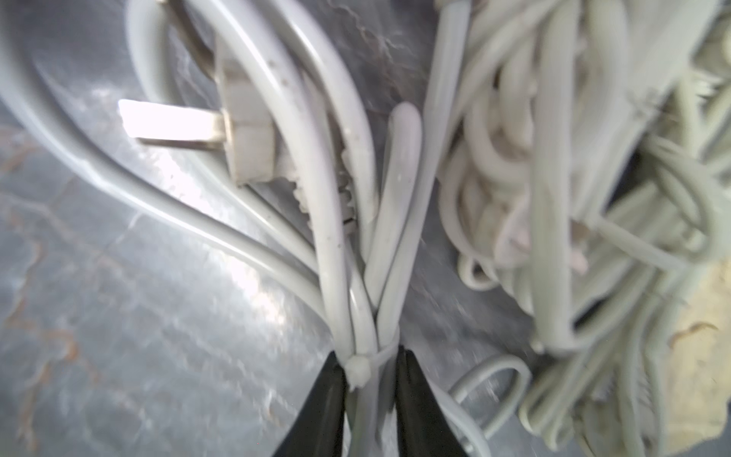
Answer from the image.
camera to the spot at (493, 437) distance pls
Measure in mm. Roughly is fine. 180 millimeters
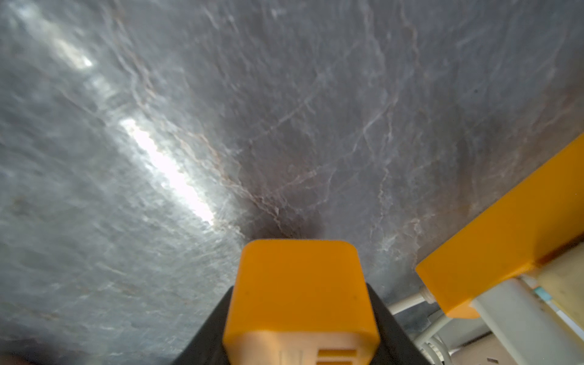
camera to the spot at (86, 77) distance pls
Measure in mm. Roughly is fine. 51 millimeters
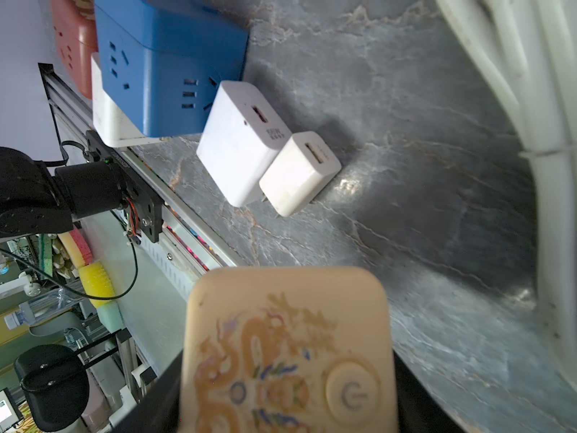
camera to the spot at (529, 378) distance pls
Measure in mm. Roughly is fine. 107 millimeters
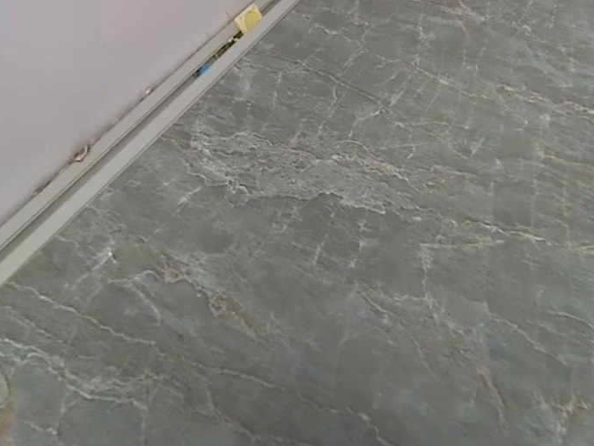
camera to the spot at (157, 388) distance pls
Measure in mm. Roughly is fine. 216 millimeters
